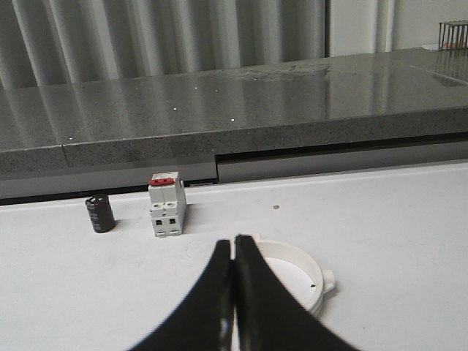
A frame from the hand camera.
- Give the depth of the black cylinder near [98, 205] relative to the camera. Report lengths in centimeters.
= 48.5
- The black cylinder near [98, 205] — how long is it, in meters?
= 0.053
